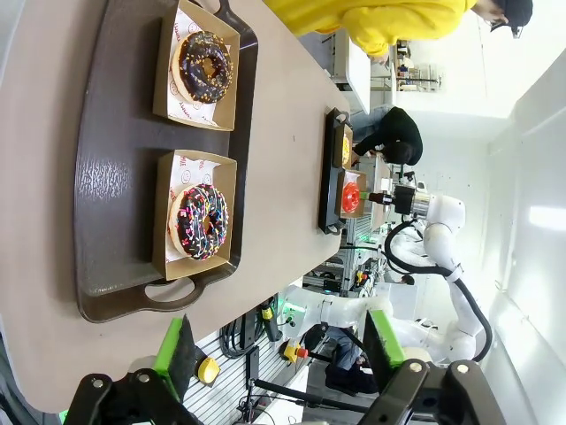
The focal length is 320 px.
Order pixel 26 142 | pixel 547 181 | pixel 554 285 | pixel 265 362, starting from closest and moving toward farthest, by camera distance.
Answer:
1. pixel 26 142
2. pixel 265 362
3. pixel 554 285
4. pixel 547 181

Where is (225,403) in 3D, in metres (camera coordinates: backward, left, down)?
(-0.836, 0.171, 0.558)

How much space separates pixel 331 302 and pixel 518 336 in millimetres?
3103

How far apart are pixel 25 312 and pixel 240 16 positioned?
1.669 feet

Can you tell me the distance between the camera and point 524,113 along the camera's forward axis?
317.8 centimetres

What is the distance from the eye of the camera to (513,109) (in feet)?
11.79

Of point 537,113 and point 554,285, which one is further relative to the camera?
point 537,113

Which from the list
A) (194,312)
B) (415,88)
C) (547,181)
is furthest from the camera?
(415,88)

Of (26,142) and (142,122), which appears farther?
(142,122)

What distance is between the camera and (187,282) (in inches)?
16.15

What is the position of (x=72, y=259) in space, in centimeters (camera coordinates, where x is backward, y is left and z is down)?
(-25.6, 19.9, 4.1)

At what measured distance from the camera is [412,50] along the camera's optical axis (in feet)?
14.21

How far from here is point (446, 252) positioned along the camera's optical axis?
2.985ft

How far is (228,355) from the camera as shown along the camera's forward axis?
0.83 m

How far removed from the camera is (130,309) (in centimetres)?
30.0

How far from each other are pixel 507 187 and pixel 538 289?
1.79 meters

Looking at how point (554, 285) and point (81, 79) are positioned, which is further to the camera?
point (554, 285)

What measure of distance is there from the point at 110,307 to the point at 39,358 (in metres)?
0.10

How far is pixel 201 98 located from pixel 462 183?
16.155 feet

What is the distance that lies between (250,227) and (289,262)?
0.23m

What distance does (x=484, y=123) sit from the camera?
3.96m

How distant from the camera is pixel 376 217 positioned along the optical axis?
294.9cm

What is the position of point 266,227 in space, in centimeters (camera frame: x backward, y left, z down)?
(-63.3, 3.1, 2.3)
